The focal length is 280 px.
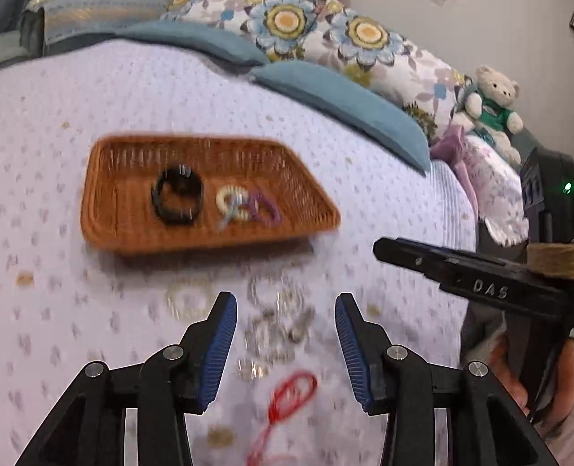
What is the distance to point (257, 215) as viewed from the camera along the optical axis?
337 mm

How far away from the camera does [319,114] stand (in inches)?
30.63

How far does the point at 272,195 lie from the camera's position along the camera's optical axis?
1.340 feet

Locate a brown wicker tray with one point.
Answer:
(123, 230)

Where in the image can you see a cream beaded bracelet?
(231, 201)

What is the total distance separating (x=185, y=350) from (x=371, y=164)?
0.685 meters

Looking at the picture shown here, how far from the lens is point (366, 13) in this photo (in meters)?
0.951

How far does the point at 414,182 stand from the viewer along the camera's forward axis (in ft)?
2.292

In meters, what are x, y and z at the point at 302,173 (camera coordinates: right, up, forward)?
(0.022, 0.085, 0.388)

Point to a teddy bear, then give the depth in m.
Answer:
[496,104], 0.882 m

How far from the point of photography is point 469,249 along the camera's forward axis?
0.521 meters

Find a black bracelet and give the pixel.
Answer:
[177, 199]

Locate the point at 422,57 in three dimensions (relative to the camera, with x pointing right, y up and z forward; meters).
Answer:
(0.519, 0.670, 0.811)

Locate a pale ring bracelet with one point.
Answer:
(186, 302)

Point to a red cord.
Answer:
[289,396]

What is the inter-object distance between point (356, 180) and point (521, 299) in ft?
1.721

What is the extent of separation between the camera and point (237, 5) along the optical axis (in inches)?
33.16

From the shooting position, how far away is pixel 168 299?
0.240m

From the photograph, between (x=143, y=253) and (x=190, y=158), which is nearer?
(x=143, y=253)

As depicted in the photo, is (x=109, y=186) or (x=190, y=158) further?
(x=190, y=158)

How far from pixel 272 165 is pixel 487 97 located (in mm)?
1150

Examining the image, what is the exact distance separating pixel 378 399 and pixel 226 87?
32.24 inches

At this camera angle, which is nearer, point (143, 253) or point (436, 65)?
point (143, 253)
